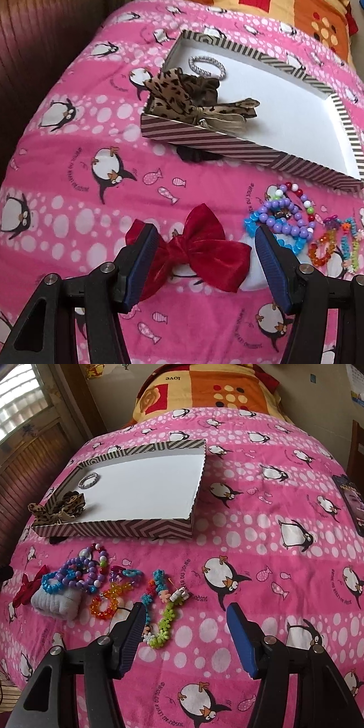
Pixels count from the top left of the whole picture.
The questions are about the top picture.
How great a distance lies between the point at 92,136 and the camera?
8.17 inches

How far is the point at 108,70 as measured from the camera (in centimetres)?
24.7

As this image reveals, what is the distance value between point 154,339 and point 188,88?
265 millimetres

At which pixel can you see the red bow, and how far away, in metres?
(205, 252), 0.160 metres

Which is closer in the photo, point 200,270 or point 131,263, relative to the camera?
point 131,263

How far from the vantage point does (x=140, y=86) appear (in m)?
0.245

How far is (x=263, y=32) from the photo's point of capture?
368mm

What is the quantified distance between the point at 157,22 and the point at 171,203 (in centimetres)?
36.4

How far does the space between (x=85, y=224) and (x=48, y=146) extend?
10.5 cm

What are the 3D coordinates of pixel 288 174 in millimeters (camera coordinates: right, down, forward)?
(134, -10, 233)

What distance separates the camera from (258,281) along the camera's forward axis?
14.5 cm

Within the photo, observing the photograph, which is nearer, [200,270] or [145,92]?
[200,270]

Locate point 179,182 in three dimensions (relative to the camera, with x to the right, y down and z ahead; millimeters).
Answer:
(-2, 0, 208)

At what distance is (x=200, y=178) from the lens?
212 millimetres

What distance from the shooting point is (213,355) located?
0.456 feet

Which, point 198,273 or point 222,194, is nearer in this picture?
point 198,273

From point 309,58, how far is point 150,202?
0.508 metres

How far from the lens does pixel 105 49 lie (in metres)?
0.264
